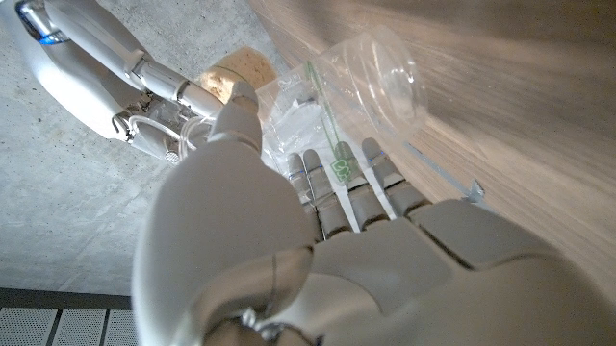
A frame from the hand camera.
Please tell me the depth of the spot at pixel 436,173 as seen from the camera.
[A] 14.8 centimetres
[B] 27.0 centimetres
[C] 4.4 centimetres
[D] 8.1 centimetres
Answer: B
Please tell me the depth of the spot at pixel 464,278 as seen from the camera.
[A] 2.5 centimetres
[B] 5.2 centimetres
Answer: B
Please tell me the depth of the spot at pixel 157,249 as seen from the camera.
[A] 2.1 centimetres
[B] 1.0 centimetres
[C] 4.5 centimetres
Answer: C
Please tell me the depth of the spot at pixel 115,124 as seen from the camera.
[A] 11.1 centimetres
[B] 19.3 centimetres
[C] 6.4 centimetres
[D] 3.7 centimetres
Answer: B
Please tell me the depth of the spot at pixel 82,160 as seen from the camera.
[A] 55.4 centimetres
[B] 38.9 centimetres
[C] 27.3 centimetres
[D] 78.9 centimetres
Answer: D
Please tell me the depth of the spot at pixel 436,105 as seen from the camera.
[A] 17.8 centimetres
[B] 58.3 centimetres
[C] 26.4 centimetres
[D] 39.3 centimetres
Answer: A
